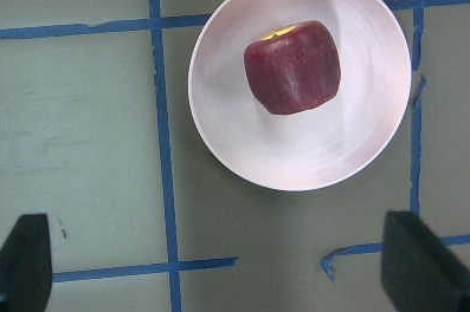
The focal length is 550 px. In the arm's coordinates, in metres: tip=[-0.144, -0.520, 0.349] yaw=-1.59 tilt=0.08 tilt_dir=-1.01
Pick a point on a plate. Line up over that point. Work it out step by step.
Plate: pixel (355, 130)
Going straight down, the gripper lands at: (171, 71)
Offset right in the picture ≈ 0.169 m
Offset up in the picture ≈ -0.058 m
Picture right, in the arm's axes = (cos(yaw), sin(yaw)) = (cos(-1.59), sin(-1.59)) = (-0.019, -1.000)
Picture up, in the arm's axes = (-sin(yaw), cos(yaw)) = (1.000, -0.019)
Move = offset right * picture right + offset up * picture up = 0.169 * (-0.019, -1.000) + (-0.058) * (1.000, -0.019) = (-0.061, -0.168) m
New position = tip + move = (-0.144, -0.520) + (-0.061, -0.168) = (-0.205, -0.688) m
Length of the move = sqrt((-0.061)^2 + (-0.168)^2) = 0.179 m
Lined up to begin with (within 0.02 m)? 0.179 >= 0.02, so no
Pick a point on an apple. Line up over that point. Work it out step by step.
Apple: pixel (295, 65)
Going straight down, the gripper lands at: (171, 71)
Offset right in the picture ≈ 0.092 m
Offset up in the picture ≈ 0.013 m
Picture right, in the arm's axes = (cos(yaw), sin(yaw)) = (cos(-1.59), sin(-1.59)) = (-0.019, -1.000)
Picture up, in the arm's axes = (-sin(yaw), cos(yaw)) = (1.000, -0.019)
Move = offset right * picture right + offset up * picture up = 0.092 * (-0.019, -1.000) + 0.013 * (1.000, -0.019) = (0.011, -0.092) m
New position = tip + move = (-0.144, -0.520) + (0.011, -0.092) = (-0.133, -0.612) m
Length of the move = sqrt(0.011^2 + (-0.092)^2) = 0.093 m
Lined up to begin with (within 0.02 m)? 0.093 >= 0.02, so no
